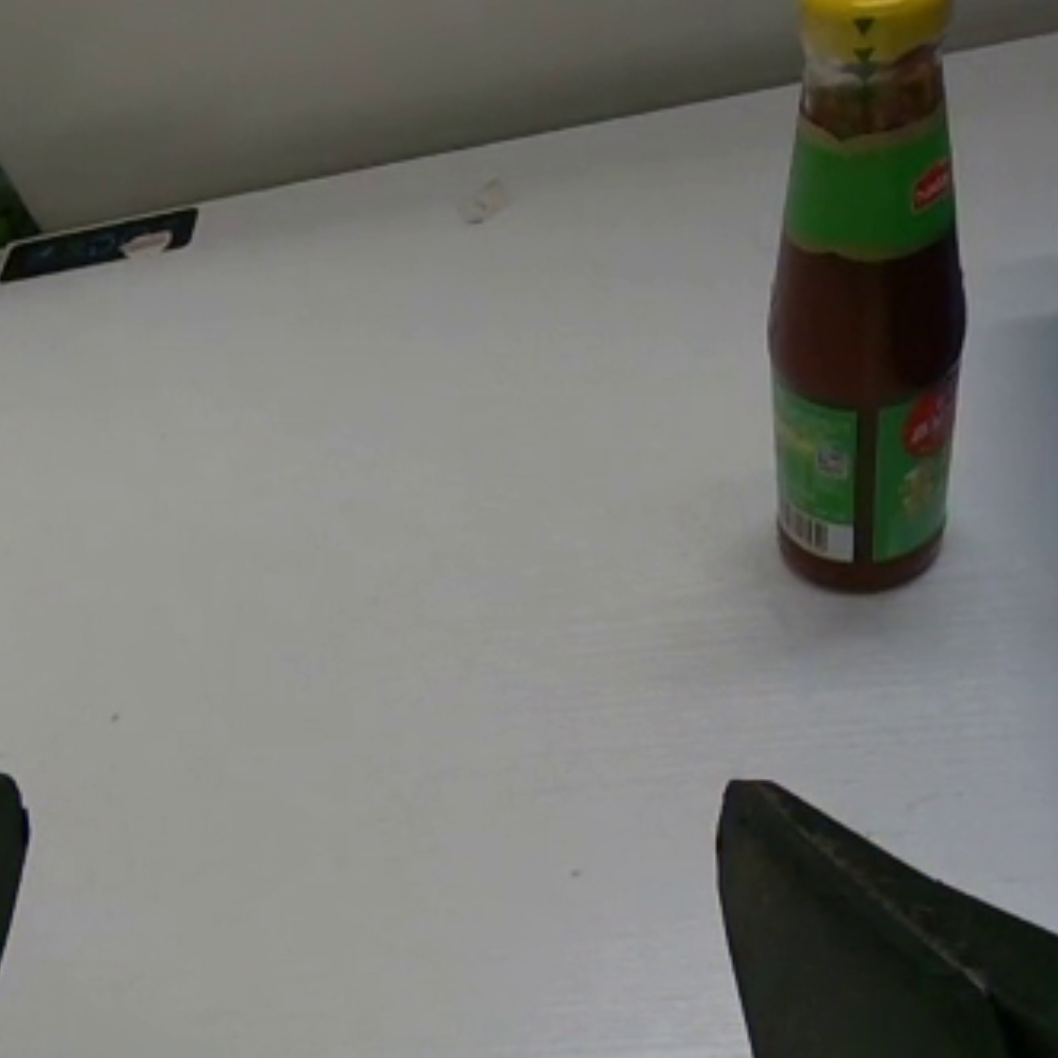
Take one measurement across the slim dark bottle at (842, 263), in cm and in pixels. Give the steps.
Physical size ≈ 4.4 cm
Endpoints: (781, 263), (957, 263)
Size in the image = 957 - 781 = 176 px
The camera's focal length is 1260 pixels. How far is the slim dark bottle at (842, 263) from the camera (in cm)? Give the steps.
Distance = focal length * physical size / size in the image = 1260 * 4.4 / 176 = 31.5 cm
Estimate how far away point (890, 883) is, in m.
0.105
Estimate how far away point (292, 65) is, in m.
0.622
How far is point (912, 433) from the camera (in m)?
0.353
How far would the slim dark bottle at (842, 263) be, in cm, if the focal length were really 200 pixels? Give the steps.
Distance = focal length * physical size / size in the image = 200 * 4.4 / 176 = 5.0 cm
